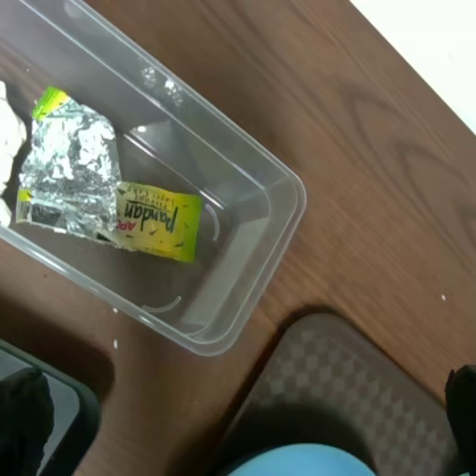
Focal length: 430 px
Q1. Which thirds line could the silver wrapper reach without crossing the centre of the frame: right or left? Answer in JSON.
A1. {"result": "left"}

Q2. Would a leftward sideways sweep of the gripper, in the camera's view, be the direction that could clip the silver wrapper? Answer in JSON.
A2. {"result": "yes"}

